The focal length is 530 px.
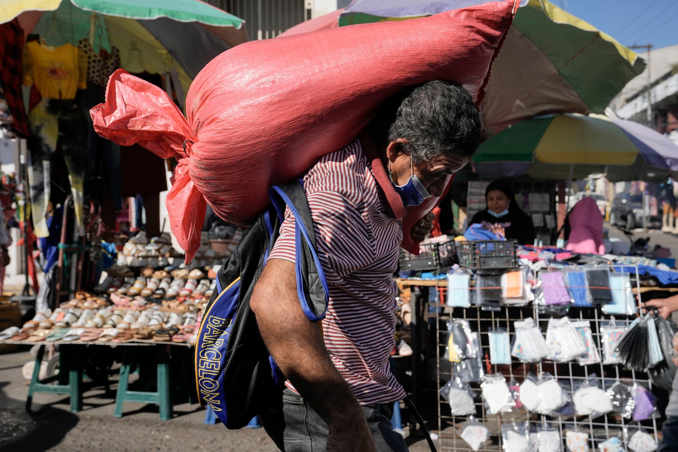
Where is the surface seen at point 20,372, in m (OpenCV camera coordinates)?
(-3.44, 1.58, 5.73)

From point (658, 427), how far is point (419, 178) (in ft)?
12.4

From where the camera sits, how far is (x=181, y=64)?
520 cm

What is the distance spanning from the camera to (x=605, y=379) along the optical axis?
3.79m

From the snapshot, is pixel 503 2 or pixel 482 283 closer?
pixel 503 2

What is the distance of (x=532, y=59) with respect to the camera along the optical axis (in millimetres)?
5598

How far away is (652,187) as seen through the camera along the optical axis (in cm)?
2683

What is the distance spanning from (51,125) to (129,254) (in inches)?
66.7

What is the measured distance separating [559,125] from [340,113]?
595 centimetres

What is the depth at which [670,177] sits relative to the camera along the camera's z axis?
8.23 meters

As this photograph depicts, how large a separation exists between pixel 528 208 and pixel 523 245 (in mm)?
3559

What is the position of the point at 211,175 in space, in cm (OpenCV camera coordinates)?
(-33, -13, 135)

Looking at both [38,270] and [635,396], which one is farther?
[38,270]

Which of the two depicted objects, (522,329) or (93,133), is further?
(93,133)

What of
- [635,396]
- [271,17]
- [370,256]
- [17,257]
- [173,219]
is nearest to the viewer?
[370,256]

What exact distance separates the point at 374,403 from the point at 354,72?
2.85 ft

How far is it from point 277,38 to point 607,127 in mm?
6261

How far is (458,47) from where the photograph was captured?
1.34 m

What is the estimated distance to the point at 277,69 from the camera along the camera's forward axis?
4.22 ft

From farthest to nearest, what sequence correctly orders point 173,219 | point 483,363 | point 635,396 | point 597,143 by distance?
point 597,143, point 483,363, point 635,396, point 173,219

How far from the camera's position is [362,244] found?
125 cm

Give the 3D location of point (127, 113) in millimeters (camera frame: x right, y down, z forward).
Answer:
(-639, -339, 1599)

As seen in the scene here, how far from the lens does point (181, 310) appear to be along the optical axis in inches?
190
